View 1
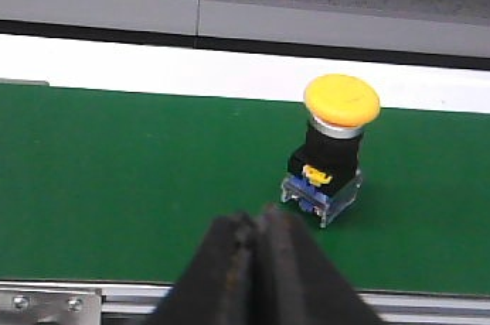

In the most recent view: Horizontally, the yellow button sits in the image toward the right.
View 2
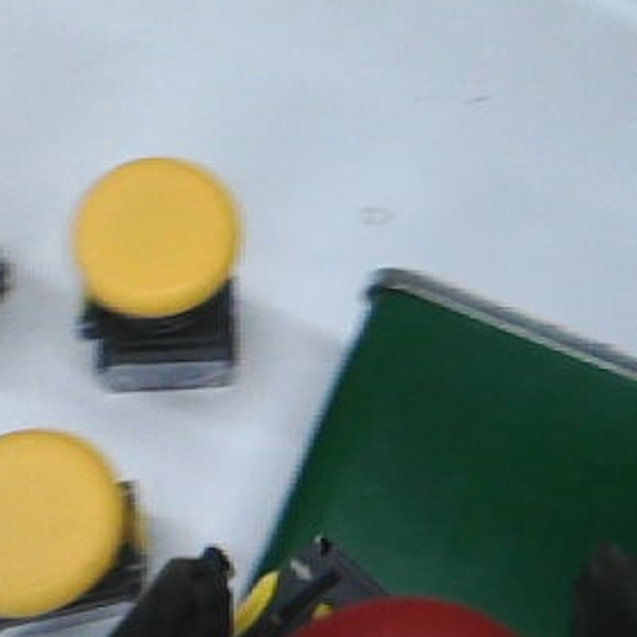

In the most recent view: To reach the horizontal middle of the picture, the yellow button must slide right.
